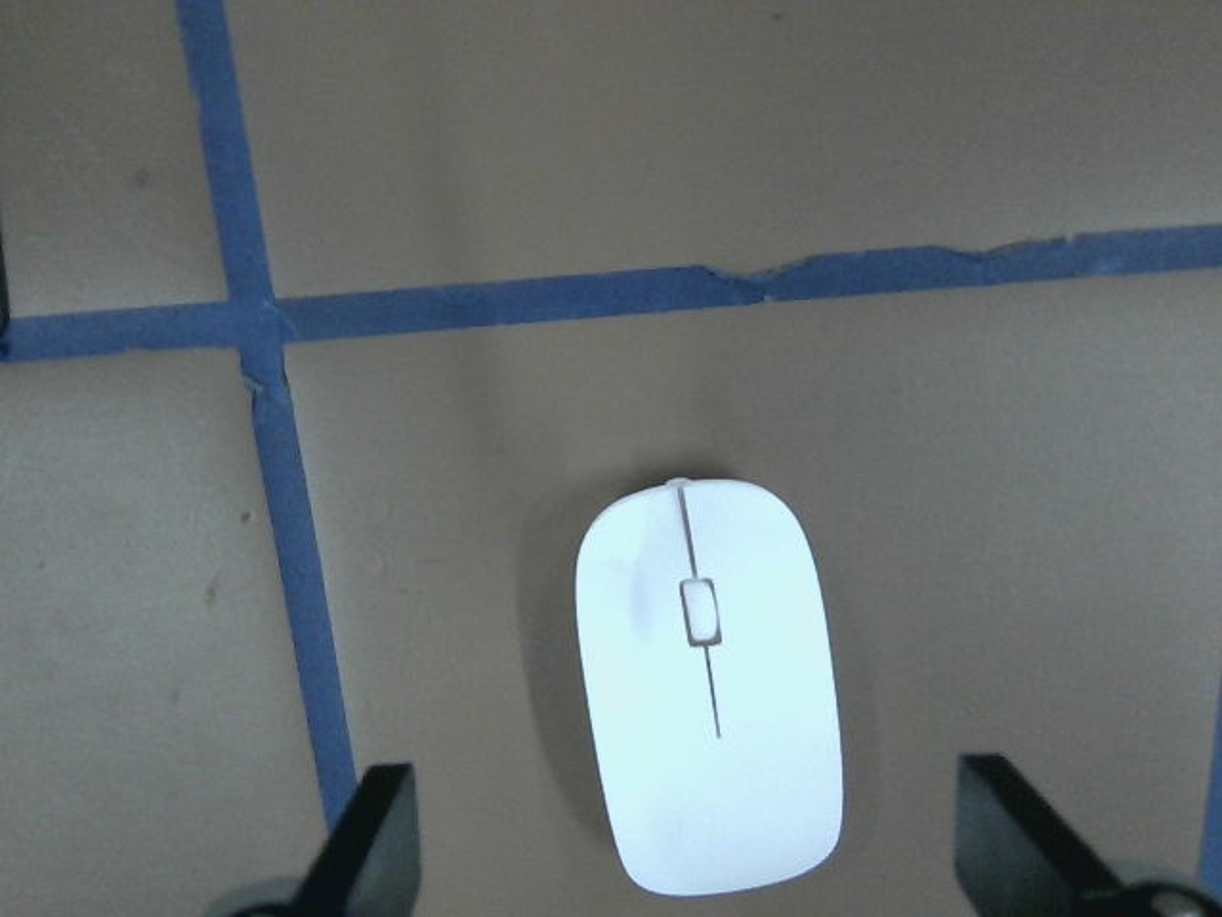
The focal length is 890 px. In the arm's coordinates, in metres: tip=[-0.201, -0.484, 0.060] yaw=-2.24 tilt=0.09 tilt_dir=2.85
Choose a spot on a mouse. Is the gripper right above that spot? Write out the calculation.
Mouse: pixel (701, 621)
Where the gripper would land: (660, 677)
Error right in the image ≈ 0.009 m
Error up in the image ≈ 0.013 m
Image right, in the arm's axes = (cos(yaw), sin(yaw)) = (cos(-2.24), sin(-2.24)) = (-0.620, -0.784)
Image up, in the arm's axes = (-sin(yaw), cos(yaw)) = (0.784, -0.620)
Move = error right · image right + error up · image up = 0.009 · (-0.620, -0.784) + 0.013 · (0.784, -0.620) = (0.005, -0.015) m
Target = tip + move = (-0.201, -0.484) + (0.005, -0.015) = (-0.196, -0.499) m
Length of the move = √(0.005² + (-0.015)²) = 0.016 m
Lined up (within 0.02 m)? 0.016 < 0.02, so yes
